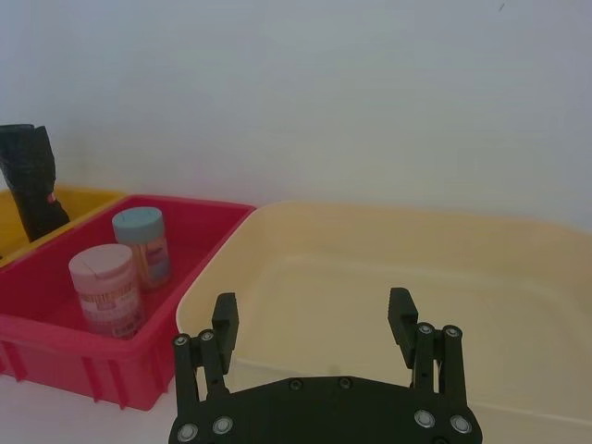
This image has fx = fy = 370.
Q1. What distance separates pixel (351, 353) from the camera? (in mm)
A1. 325 millimetres, roughly.

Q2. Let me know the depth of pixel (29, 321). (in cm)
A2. Maybe 26.0 centimetres.

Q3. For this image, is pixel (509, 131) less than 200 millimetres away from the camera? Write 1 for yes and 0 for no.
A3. 0

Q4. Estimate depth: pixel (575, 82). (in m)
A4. Depth: 0.343 metres.

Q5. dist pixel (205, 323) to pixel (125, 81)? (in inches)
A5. That's roughly 12.8 inches.

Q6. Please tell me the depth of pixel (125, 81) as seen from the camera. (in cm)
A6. Looks like 44.5 centimetres.

